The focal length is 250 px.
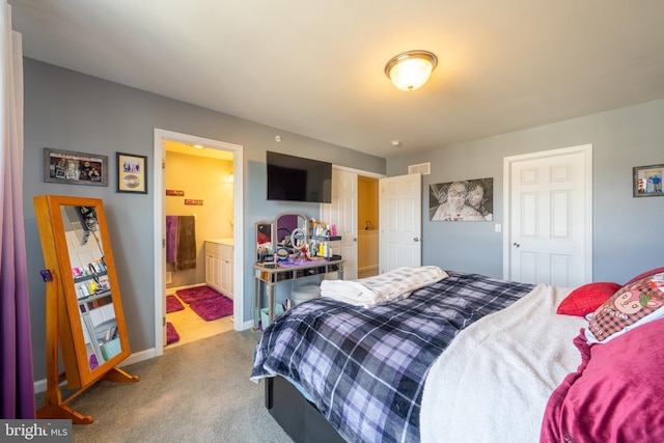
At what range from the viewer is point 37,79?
184cm

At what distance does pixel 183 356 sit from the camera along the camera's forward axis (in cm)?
231

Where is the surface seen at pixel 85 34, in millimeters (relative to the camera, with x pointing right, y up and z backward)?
(-1566, 1187, -1607)

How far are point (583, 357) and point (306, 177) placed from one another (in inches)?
112

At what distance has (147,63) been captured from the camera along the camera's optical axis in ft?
6.20

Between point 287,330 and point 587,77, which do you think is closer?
point 287,330

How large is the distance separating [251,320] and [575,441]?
286 cm

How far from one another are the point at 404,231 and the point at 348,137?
178 cm

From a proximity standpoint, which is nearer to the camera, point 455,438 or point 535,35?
point 455,438

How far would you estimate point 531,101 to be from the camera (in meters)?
2.42

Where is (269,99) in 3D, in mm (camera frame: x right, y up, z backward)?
(-597, 1165, -2406)

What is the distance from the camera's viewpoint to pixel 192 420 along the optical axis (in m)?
1.57

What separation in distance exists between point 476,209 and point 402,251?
4.18 feet

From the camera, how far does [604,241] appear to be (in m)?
2.69

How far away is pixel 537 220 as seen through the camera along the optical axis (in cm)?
312

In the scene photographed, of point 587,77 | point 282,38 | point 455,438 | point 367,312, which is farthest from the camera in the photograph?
point 587,77

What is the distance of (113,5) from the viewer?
1388 mm

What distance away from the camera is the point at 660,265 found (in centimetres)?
242

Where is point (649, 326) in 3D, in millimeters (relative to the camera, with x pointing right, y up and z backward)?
(976, -321, -776)

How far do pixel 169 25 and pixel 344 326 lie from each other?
78.9 inches

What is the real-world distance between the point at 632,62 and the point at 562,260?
6.68ft

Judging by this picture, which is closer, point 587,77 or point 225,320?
point 587,77

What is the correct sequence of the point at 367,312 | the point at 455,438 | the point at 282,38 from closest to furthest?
the point at 455,438 < the point at 367,312 < the point at 282,38
